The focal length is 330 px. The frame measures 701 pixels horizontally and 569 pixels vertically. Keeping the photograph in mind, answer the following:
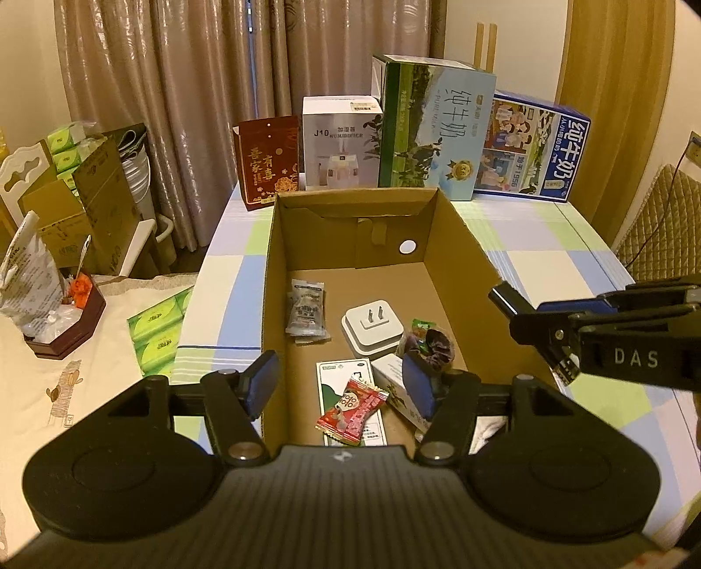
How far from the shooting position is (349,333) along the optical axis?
14.65 inches

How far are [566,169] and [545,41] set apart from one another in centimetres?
34.7

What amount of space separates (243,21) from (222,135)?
562 mm

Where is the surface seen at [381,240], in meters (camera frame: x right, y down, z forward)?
(0.054, -0.050, 0.448)

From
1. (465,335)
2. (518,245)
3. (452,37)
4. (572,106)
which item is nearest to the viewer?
(465,335)

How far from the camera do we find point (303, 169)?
61.4cm

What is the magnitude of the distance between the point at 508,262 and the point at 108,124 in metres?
1.806

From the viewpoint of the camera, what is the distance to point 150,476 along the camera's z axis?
4.5cm

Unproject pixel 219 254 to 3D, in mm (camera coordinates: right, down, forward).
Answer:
(-198, -37, 505)

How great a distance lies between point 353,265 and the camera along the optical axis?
1.559 ft

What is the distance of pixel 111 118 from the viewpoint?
1205 mm

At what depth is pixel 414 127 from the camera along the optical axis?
51.3 centimetres

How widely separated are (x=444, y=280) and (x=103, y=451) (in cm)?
41.5

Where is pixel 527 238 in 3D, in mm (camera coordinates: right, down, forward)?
(353, -74, 548)

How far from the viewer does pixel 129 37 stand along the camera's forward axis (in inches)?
35.53

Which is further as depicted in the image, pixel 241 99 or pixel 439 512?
pixel 241 99

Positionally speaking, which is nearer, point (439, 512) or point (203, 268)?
point (439, 512)

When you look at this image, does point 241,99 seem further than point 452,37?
Yes

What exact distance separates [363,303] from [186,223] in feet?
4.779

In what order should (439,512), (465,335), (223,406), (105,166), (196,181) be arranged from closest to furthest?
(439,512), (223,406), (465,335), (105,166), (196,181)

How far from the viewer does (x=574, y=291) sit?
0.448 meters

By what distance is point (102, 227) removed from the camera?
0.856 metres

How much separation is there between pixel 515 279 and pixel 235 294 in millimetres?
425
